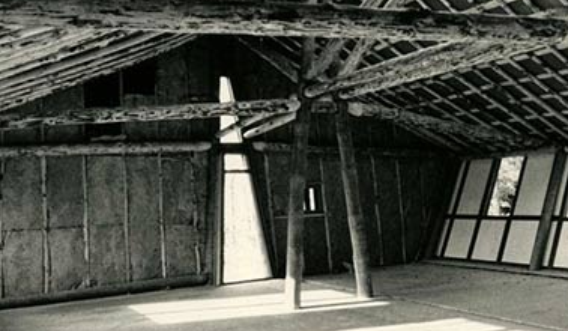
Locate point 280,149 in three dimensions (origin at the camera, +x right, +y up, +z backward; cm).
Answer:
(-3, 34, -1561)

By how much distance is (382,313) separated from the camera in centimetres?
1057

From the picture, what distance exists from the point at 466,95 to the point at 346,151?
3.47 meters

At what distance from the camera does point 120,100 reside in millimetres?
14440

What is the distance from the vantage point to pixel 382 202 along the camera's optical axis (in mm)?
16599

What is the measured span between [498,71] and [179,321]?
6.57 m

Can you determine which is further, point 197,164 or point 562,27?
point 197,164

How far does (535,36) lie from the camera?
20.1 ft

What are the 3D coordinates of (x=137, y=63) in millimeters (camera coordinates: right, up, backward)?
(-2705, 1952, -14568)

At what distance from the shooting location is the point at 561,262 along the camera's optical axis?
13527mm

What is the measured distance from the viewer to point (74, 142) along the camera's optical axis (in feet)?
45.7

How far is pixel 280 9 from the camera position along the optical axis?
565 cm

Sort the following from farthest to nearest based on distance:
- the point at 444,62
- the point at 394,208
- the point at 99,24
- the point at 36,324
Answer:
the point at 394,208 > the point at 36,324 > the point at 444,62 > the point at 99,24

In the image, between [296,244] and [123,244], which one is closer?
[296,244]

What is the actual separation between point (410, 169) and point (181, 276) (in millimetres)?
5809

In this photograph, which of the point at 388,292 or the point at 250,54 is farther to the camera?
the point at 250,54

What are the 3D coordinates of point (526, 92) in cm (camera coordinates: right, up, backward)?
(434, 130, -1255)

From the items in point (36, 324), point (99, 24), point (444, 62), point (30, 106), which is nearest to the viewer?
point (99, 24)

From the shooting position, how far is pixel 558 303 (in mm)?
10472

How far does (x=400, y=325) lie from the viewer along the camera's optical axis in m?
9.60

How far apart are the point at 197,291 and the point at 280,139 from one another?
3668 millimetres

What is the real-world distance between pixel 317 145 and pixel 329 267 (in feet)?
8.66

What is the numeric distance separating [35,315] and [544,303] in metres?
7.81
